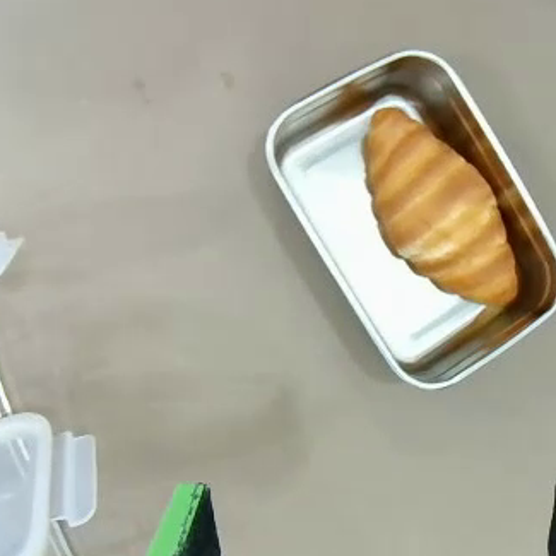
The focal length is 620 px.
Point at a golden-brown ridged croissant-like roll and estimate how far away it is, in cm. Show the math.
Location: (435, 206)
Opposite edges: (365, 151), (517, 281)
Apparent size = √((517 − 365)² + (281 − 151)²) = 200 px
Physical size ≈ 12.7 cm
Depth = focal length × physical size ÷ apparent size = 620 × 12.7 ÷ 200 = 39.4 cm
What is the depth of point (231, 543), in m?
0.386
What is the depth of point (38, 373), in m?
0.360
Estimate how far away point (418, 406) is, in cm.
40.9
